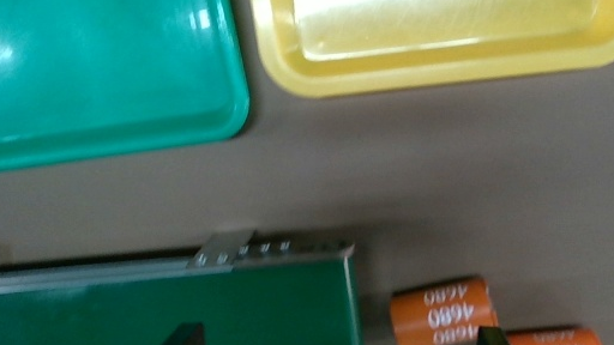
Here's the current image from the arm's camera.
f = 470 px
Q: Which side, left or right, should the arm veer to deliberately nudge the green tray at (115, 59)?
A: left
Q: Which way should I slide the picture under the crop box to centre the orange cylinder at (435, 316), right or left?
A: left
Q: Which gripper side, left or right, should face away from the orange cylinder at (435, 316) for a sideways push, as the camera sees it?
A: left
